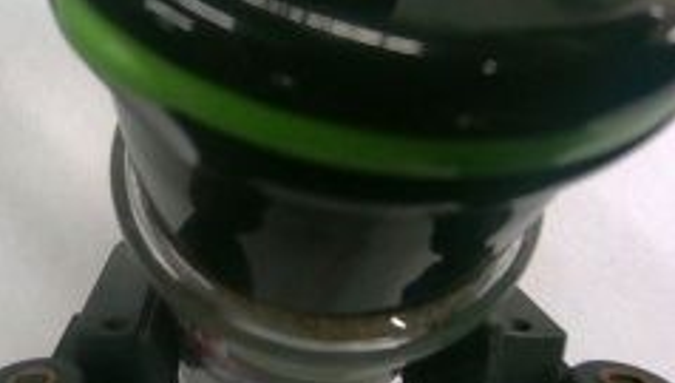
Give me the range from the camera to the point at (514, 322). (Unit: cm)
About 7.7 cm from the camera.
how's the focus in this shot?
a bit soft and blurry
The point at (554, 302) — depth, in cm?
Its depth is about 14.4 cm.
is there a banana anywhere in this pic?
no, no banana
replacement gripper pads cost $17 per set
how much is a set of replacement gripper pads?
a set of replacement gripper pads costs $17.
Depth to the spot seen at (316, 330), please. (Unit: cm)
Somewhere near 4.9 cm.
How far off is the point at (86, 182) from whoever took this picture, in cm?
The depth is 14.2 cm.
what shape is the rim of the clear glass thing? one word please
round
